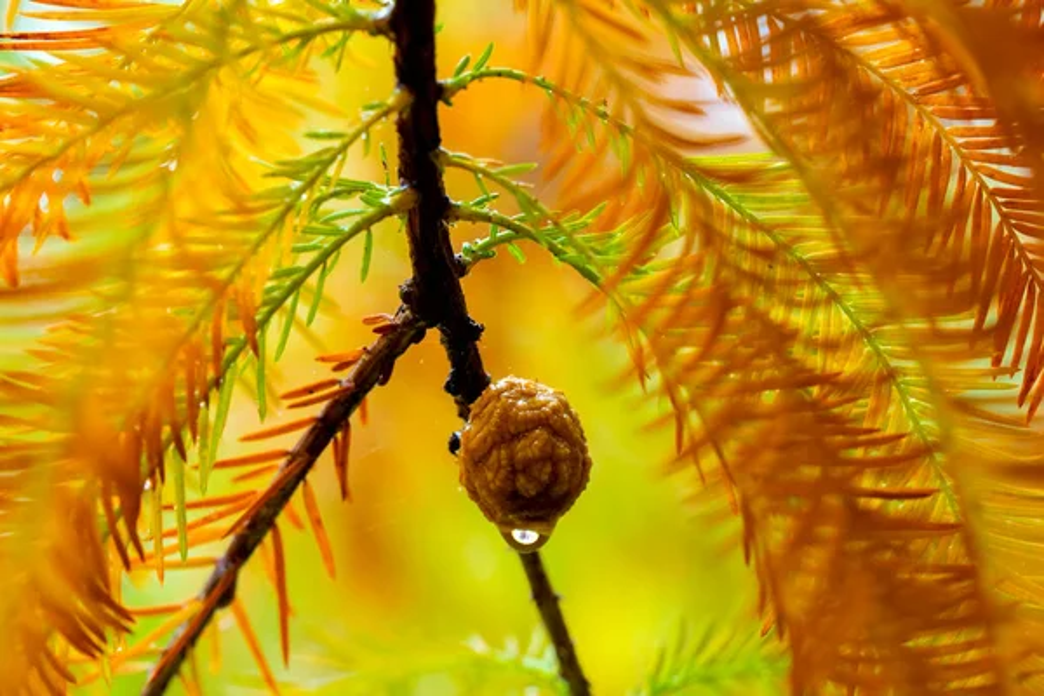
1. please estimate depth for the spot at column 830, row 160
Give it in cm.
19.7 cm or so.
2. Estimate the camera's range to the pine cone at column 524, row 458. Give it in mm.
About 217 mm.
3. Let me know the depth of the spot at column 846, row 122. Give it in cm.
The camera is 19.5 cm from the spot at column 846, row 122.
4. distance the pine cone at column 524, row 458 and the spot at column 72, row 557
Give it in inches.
It comes to 2.5 in.
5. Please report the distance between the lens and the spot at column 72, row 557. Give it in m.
Estimated at 0.192 m.
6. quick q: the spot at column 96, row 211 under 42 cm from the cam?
Yes
